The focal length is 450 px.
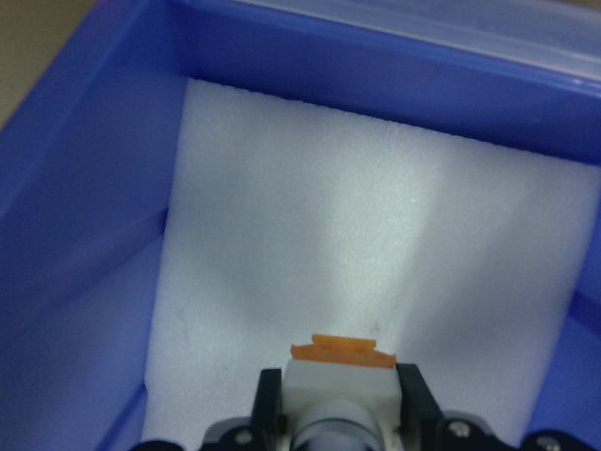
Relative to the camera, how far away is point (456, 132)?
200 mm

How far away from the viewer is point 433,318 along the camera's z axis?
0.22 m

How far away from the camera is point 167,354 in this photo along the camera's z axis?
0.22 metres

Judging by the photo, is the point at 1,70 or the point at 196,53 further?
the point at 1,70

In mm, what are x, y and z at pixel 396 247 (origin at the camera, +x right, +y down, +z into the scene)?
(46, 11, 211)

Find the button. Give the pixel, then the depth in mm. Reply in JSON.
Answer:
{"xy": [341, 380], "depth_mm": 144}

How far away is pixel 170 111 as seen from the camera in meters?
0.19

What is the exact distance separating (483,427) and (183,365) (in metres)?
0.15

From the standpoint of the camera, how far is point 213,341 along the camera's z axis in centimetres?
22.2

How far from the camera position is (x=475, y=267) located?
0.21 m

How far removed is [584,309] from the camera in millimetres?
204

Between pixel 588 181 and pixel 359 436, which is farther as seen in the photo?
pixel 588 181

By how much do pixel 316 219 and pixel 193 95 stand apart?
0.258 feet

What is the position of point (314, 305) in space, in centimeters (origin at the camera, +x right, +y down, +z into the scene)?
(0.7, 3.9, 21.7)

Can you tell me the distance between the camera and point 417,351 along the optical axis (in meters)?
0.22

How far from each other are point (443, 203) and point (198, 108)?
0.12m

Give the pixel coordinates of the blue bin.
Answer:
(91, 188)

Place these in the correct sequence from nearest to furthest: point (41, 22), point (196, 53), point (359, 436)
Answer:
1. point (359, 436)
2. point (196, 53)
3. point (41, 22)

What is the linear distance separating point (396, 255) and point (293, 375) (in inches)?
3.49
